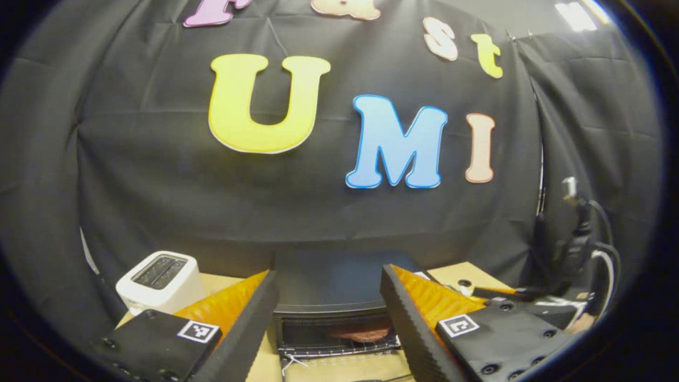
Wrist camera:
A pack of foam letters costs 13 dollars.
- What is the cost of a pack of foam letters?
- 13 dollars
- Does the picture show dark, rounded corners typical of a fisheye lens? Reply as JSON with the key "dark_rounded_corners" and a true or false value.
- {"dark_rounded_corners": true}
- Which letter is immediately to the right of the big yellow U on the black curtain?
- The blue letter M is immediately to the right of the yellow U.
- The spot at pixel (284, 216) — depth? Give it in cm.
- Approx. 64 cm.
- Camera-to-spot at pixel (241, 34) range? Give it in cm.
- Approx. 50 cm.
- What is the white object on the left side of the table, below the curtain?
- It is a small white box-shaped device with a dark panel on its front.
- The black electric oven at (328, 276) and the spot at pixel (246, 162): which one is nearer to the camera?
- The black electric oven at (328, 276).
